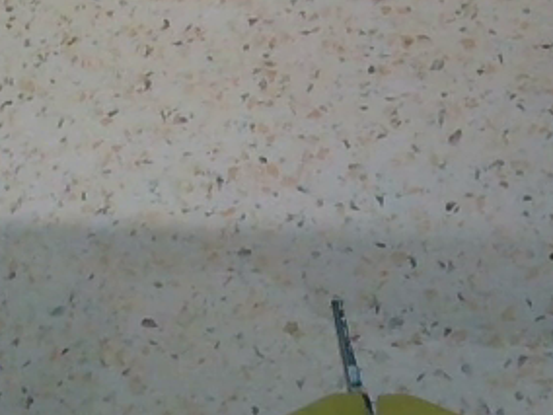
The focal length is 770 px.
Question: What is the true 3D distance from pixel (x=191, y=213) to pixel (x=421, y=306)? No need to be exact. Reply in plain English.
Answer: 7 centimeters or so.

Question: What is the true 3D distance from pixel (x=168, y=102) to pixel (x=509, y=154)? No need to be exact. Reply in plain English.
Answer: 10 centimeters or so.

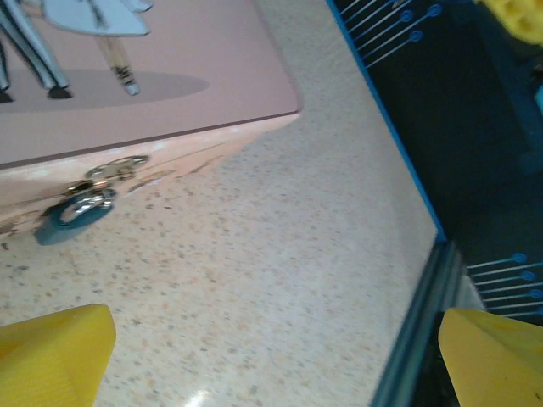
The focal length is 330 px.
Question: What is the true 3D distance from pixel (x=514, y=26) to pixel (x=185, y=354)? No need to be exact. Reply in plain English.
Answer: 23 centimeters or so.

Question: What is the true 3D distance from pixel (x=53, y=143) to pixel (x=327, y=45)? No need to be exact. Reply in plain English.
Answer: 48 centimeters or so.

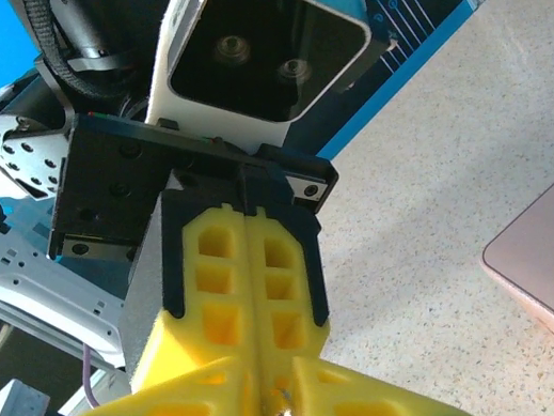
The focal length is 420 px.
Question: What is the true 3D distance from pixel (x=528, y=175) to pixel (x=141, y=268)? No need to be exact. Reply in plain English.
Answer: 44 centimeters or so.

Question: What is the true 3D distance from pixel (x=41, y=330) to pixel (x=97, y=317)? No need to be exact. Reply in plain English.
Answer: 36 centimeters or so.

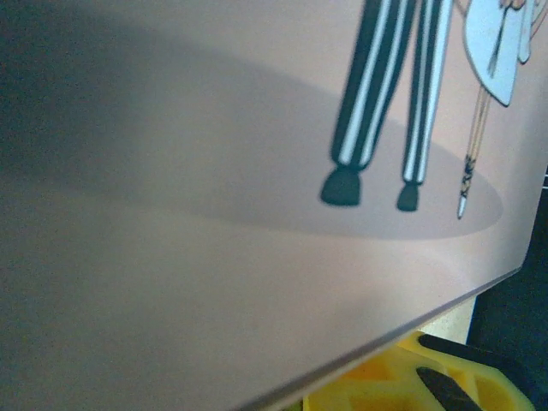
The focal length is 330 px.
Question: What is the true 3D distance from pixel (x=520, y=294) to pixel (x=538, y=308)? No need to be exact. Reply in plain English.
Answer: 3 centimeters or so.

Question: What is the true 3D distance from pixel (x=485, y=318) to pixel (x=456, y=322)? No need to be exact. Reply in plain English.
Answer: 15 centimeters or so.

